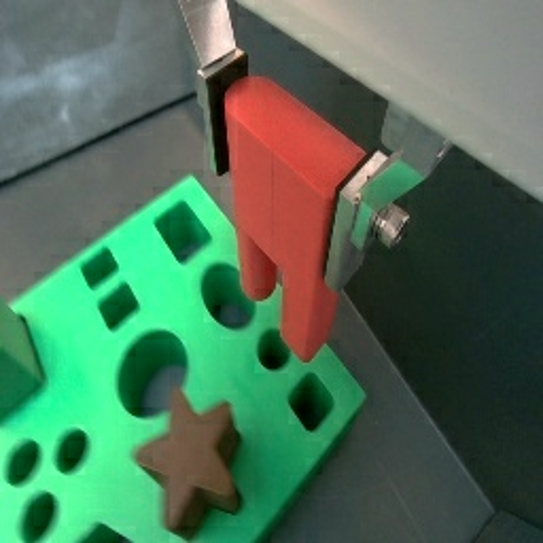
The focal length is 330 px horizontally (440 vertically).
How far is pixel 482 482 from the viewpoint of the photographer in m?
0.246

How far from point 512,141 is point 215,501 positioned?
182 millimetres

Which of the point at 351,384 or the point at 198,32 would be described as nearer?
the point at 198,32

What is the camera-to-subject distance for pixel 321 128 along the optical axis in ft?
0.407

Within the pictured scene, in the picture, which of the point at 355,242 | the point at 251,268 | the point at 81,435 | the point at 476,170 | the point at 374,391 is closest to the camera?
the point at 355,242

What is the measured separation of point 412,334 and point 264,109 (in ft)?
0.681

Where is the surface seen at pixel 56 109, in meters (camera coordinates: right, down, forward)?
(-0.270, -0.157, 0.424)

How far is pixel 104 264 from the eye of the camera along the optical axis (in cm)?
30.6

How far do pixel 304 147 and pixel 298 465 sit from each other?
0.523ft

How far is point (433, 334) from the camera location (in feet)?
0.846

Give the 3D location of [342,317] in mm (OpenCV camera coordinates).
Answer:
(74, 33, 317)

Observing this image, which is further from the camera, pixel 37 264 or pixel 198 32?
pixel 37 264

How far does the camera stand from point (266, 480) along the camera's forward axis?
0.691 feet

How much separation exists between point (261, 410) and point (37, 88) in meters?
0.422

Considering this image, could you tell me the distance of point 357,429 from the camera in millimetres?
270

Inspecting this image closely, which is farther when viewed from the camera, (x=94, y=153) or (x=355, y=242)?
(x=94, y=153)

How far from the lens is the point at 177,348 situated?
274 millimetres

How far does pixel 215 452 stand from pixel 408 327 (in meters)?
0.183

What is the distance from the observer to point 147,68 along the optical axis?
0.459m

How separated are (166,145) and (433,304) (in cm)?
34.9

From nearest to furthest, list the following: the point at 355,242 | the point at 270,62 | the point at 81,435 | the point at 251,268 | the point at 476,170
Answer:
the point at 355,242 → the point at 251,268 → the point at 476,170 → the point at 81,435 → the point at 270,62

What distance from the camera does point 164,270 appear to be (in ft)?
0.936

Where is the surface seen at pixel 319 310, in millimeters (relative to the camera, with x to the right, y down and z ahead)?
(26, 14, 158)
